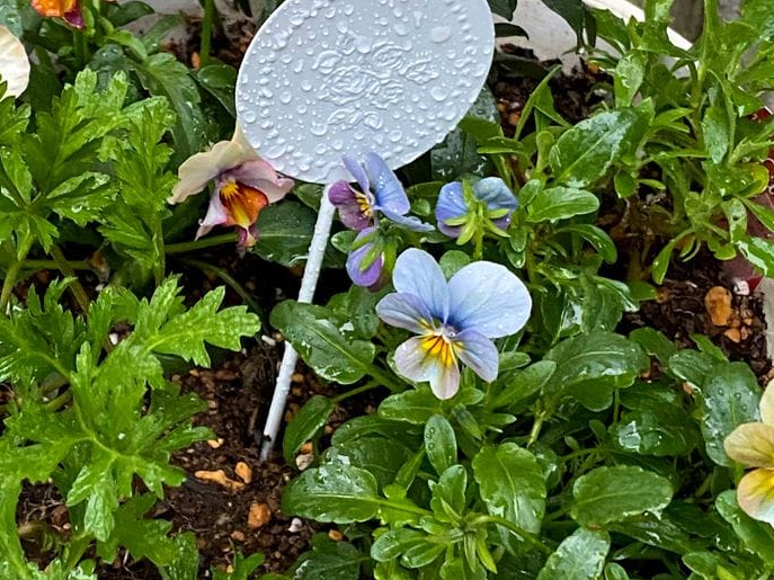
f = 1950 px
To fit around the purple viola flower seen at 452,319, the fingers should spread 3.7 cm.
